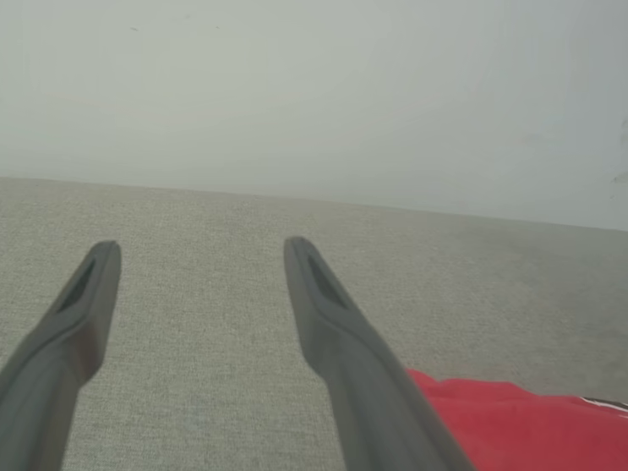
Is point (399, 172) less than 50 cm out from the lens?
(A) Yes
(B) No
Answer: (B)
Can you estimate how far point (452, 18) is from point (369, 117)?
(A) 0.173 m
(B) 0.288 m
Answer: (A)
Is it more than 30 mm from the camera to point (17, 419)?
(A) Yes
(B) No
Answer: (A)
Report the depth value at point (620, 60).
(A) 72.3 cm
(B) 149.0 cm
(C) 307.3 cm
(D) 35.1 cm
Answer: (A)
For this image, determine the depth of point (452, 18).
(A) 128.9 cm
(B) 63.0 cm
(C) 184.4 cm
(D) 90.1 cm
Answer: (B)
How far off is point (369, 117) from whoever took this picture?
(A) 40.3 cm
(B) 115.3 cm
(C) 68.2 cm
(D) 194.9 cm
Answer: (C)
